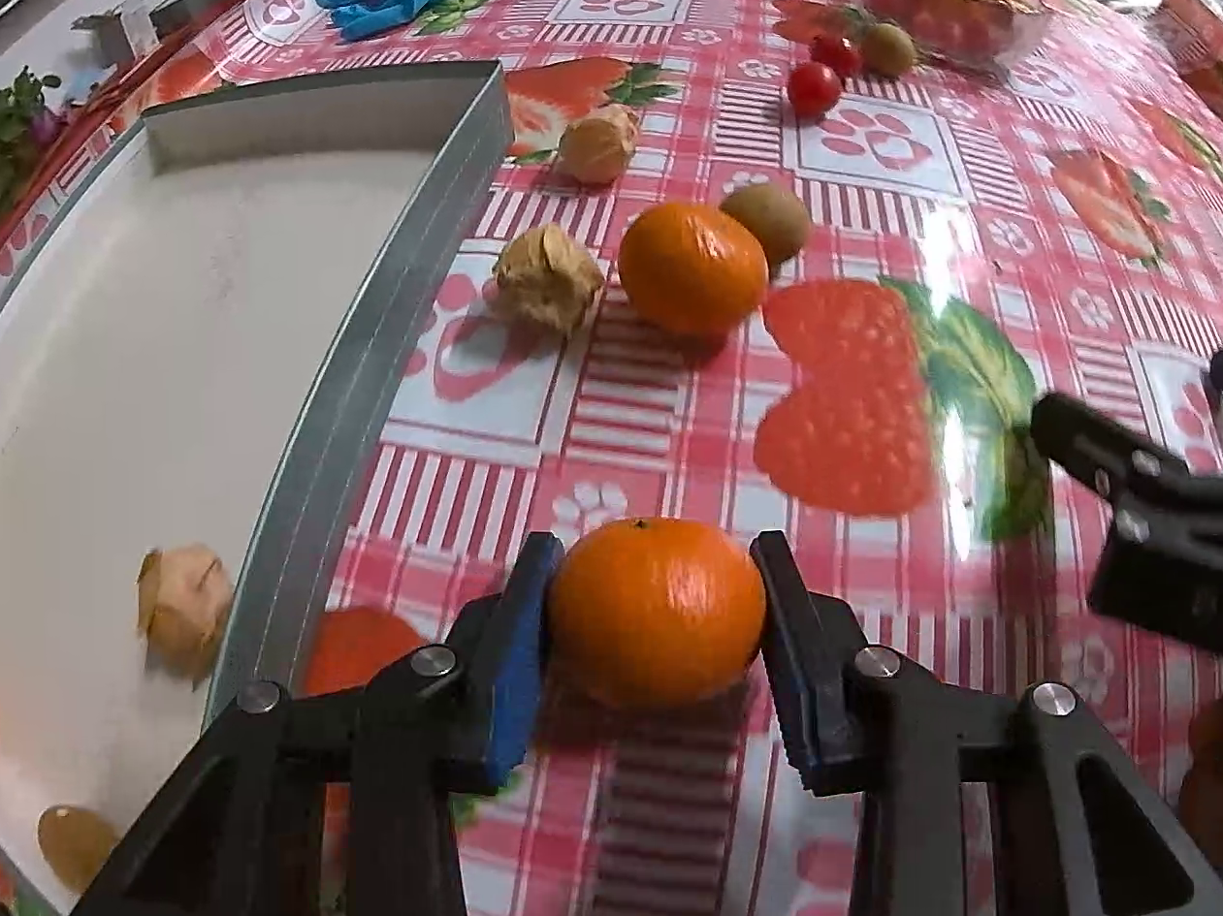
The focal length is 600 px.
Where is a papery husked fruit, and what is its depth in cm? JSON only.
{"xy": [182, 610], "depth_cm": 9.2}
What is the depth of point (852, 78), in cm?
24.4
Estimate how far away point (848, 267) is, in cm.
17.5
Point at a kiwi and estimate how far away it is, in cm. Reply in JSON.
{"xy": [764, 219], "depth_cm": 15.8}
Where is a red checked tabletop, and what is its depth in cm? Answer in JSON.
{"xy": [892, 159], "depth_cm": 20.8}
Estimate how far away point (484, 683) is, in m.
0.07
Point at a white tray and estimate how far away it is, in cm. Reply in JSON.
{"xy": [399, 275], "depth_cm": 14.0}
